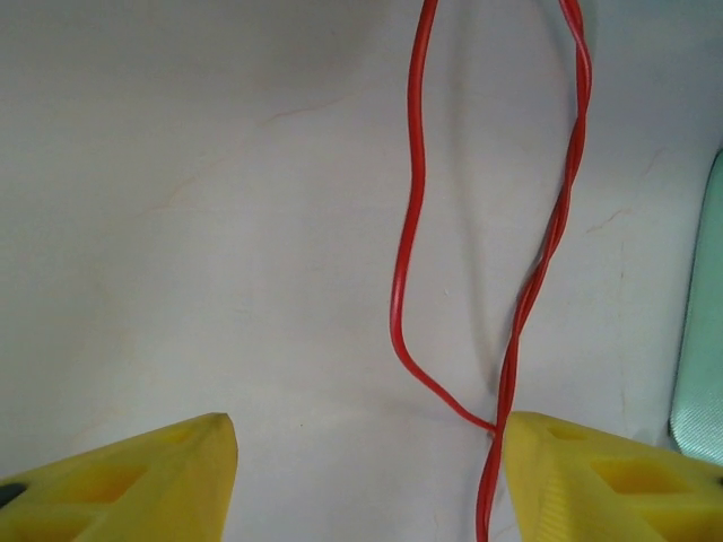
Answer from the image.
Camera-to-point [659, 316] range? Use centimetres. -> about 27.4 centimetres
Is point [501, 462] or point [608, 276] the nearer one? -> point [501, 462]
If you measured straight from point [268, 44] to point [501, 462] with a ruler, what would you get? Use centimetres. -> about 18.9 centimetres
How far does the camera sit from point [162, 264]? Use centimetres. -> about 11.7 centimetres
Is point [268, 44] at a shallower depth than point [430, 149]? Return a boolean. -> true
What is the distance between the camera and point [299, 163]? Use centimetres. -> about 13.5 centimetres
Judging from the image, how far is point [659, 316] from point [299, 163]? Use centimetres. -> about 25.4 centimetres
From point [162, 264], how far is point [608, 276]? Use centimetres. -> about 22.1 centimetres
